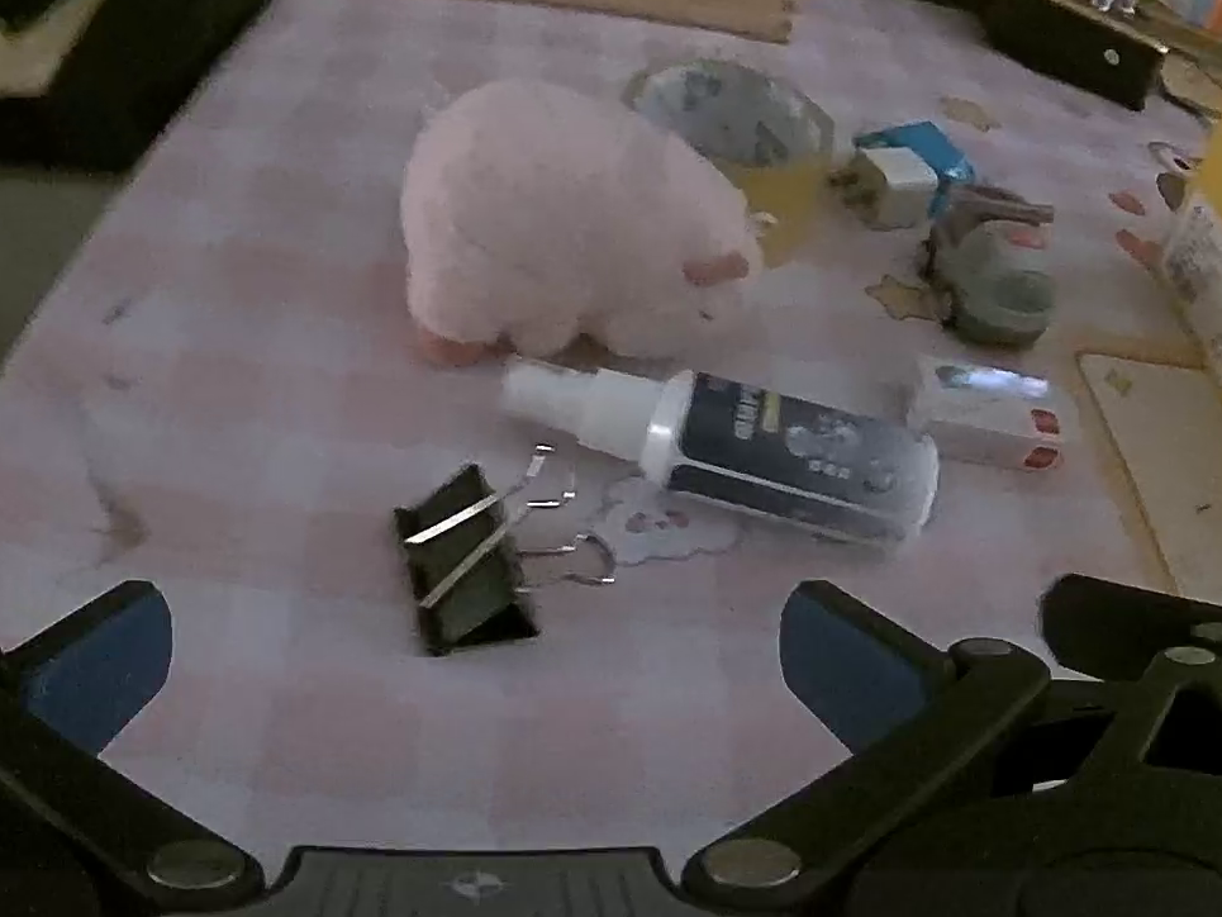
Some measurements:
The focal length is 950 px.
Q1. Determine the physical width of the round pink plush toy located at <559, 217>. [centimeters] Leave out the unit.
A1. 7

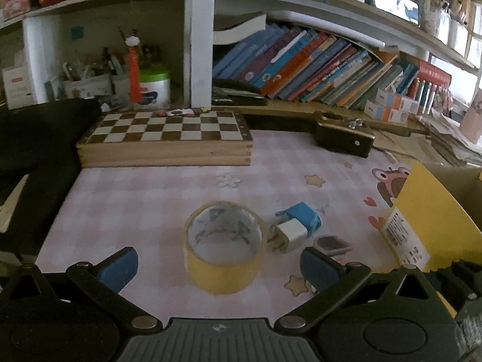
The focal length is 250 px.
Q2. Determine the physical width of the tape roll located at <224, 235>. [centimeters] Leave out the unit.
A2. 7

